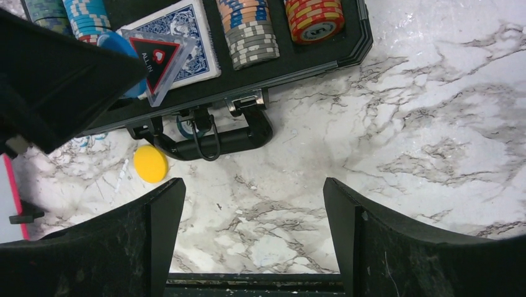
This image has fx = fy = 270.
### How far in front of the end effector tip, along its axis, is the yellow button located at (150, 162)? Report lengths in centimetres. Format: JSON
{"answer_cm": 12.6}

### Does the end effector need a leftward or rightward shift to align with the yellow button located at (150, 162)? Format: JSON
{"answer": "left"}

